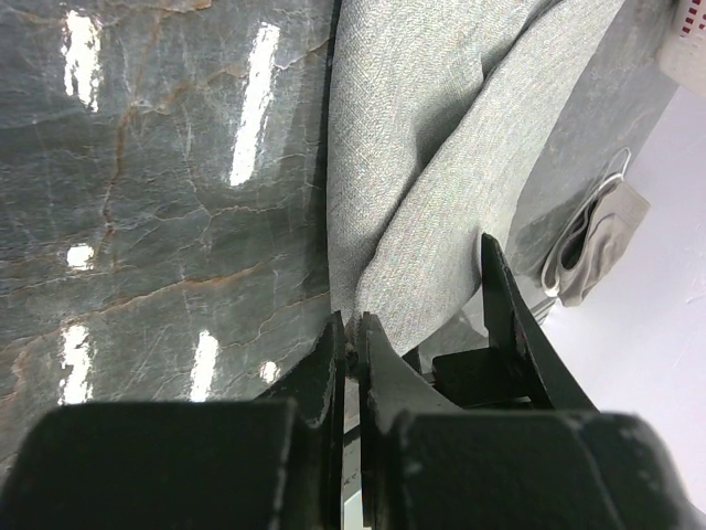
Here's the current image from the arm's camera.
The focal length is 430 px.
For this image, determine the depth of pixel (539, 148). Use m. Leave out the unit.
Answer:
0.302
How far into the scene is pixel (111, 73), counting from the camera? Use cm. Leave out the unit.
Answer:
10.1
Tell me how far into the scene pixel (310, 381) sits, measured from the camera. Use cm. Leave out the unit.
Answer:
8.7
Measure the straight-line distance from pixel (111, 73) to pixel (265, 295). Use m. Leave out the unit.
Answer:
0.105
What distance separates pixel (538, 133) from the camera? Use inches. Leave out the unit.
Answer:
11.2
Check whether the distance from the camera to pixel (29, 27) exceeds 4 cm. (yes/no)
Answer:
yes
